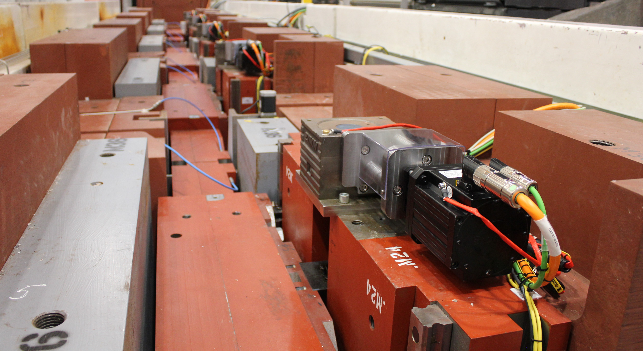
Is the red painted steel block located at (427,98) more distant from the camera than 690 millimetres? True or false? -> True
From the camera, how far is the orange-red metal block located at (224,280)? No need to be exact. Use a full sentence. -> The orange-red metal block located at (224,280) is at a depth of 1209 millimetres.
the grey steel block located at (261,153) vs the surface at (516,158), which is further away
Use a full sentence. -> From the camera's viewpoint, the farther of the grey steel block located at (261,153) and the surface at (516,158) is the grey steel block located at (261,153).
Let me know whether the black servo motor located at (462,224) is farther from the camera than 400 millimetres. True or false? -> True
